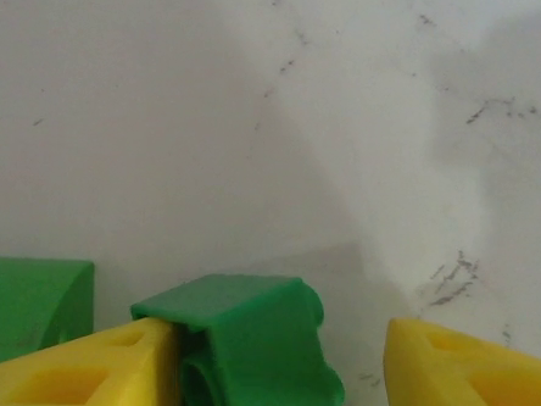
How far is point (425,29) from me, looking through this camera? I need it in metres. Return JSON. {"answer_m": 0.100}
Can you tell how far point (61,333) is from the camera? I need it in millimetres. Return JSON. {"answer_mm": 93}
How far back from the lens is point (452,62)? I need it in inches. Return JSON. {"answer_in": 3.9}
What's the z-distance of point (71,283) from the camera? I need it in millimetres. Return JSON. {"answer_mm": 98}
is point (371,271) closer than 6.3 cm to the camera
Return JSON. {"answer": false}
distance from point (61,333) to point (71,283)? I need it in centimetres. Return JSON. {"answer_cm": 1.0}
